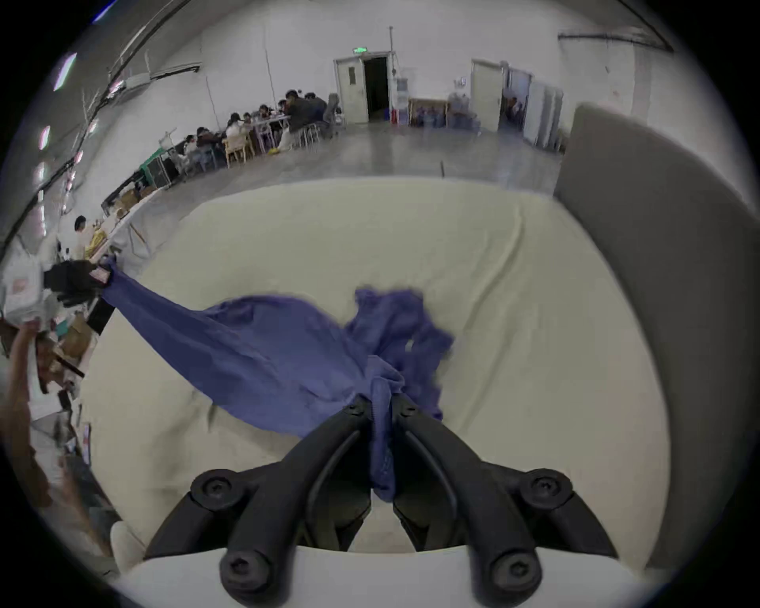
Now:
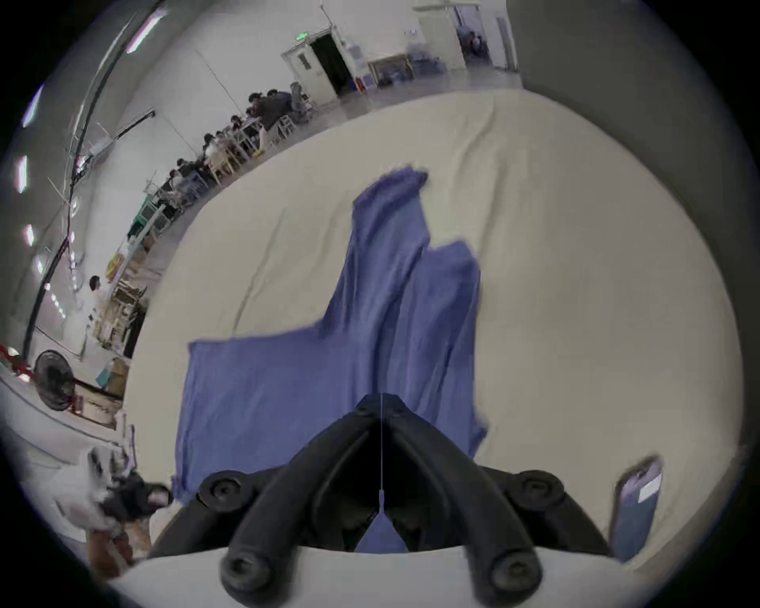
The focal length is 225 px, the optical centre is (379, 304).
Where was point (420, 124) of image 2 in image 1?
[444, 224]
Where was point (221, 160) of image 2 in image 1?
[239, 144]
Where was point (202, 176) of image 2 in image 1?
[215, 152]
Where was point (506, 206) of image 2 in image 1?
[495, 399]
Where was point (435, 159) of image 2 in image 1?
[447, 299]
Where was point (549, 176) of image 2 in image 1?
[550, 359]
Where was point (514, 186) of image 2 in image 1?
[512, 371]
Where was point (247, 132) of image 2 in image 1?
[272, 125]
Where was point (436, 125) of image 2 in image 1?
[460, 234]
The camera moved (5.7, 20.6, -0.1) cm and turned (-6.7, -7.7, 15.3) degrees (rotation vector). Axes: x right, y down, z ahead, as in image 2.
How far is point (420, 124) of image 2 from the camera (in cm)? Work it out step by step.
In image 1: (444, 224)
Lens distortion: too large to triangulate
Estimated depth ≈ 52.9 cm
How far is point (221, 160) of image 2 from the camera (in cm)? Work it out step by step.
In image 1: (239, 144)
Lens distortion: too large to triangulate
Estimated depth ≈ 341.6 cm
